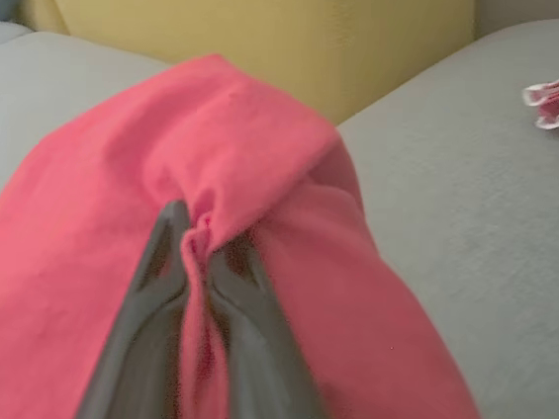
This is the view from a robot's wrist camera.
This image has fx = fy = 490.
farther target (point [405, 155], point [535, 311]) ... point [405, 155]
point [441, 52] distance from lens ... 740 mm
closer: point [430, 84] or point [173, 293] ... point [173, 293]
camera depth of point [334, 100] ... 687 mm
point [314, 24] range from camera ... 624 mm
